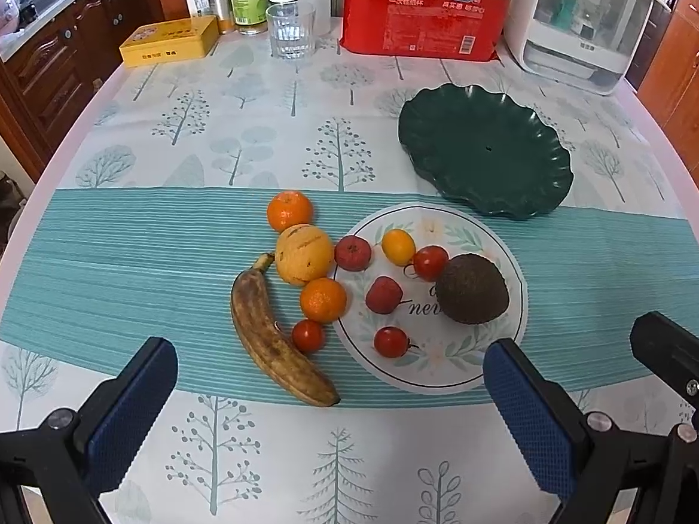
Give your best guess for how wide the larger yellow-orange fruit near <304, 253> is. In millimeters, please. It measures about 50 millimeters.
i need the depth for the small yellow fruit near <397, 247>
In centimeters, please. 33.6 centimeters, roughly.
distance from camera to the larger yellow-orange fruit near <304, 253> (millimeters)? Looks like 307 millimeters.
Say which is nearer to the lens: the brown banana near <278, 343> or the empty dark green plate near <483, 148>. The brown banana.
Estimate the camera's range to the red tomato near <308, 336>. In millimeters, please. About 292 millimeters from the camera.
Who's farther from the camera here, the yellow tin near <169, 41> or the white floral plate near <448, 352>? The yellow tin is more distant.
